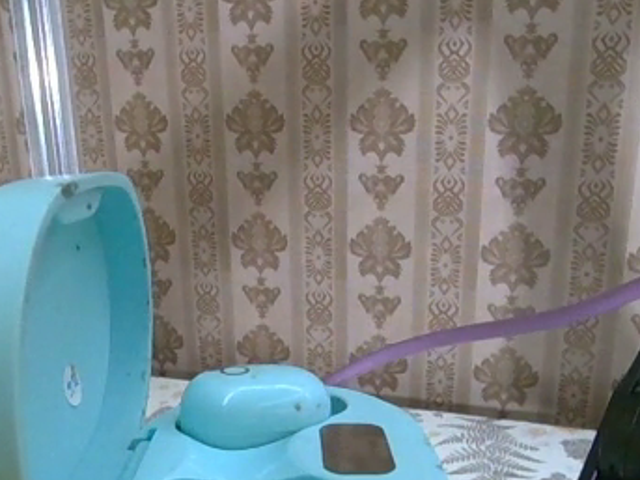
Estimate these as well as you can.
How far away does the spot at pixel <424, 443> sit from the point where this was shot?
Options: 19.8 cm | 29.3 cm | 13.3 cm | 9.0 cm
9.0 cm
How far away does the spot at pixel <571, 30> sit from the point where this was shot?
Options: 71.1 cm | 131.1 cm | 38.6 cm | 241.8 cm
71.1 cm
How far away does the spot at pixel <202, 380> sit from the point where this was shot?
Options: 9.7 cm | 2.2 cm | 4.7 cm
9.7 cm
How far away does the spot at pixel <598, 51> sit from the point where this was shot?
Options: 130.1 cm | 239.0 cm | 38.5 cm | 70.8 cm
70.8 cm
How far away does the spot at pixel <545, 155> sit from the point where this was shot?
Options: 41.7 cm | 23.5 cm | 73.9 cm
73.9 cm
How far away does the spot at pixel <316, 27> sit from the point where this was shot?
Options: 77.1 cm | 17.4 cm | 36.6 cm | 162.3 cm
77.1 cm
